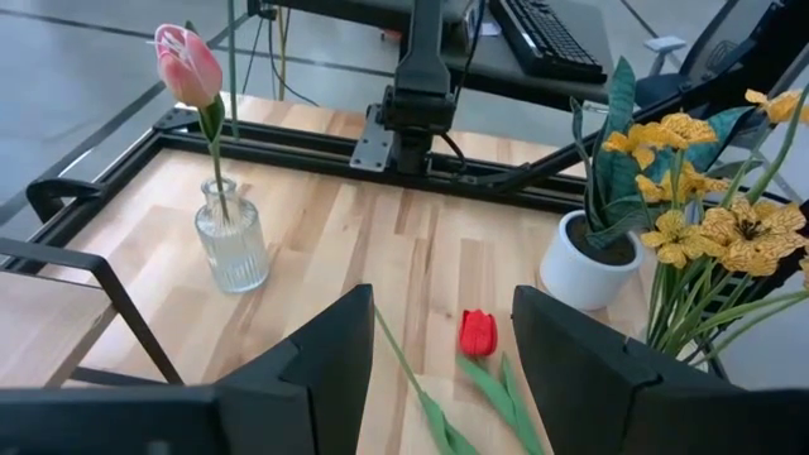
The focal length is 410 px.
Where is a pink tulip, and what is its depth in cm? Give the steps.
Location: (190, 68)
Edges: (164, 80), (207, 49)
Size in pixels = √((207 − 164)² + (80 − 49)²) = 53 px
Real size ≈ 3.1 cm
Depth = focal length × real size / size in pixels = 410 × 3.1 / 53 = 24.0 cm
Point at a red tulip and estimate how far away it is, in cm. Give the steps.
Location: (478, 326)
Edges: (477, 310), (477, 355)
Size in pixels = 355 − 310 = 45 px
Real size ≈ 4.5 cm
Depth = focal length × real size / size in pixels = 410 × 4.5 / 45 = 41.0 cm
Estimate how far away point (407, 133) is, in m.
0.524
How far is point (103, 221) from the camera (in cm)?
49.9
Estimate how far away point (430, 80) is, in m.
0.428
